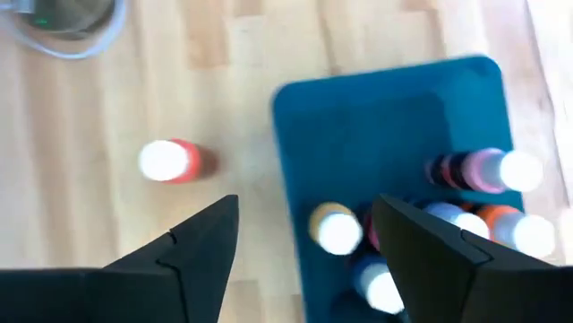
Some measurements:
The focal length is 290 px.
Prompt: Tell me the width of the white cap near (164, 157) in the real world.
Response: 32 millimeters

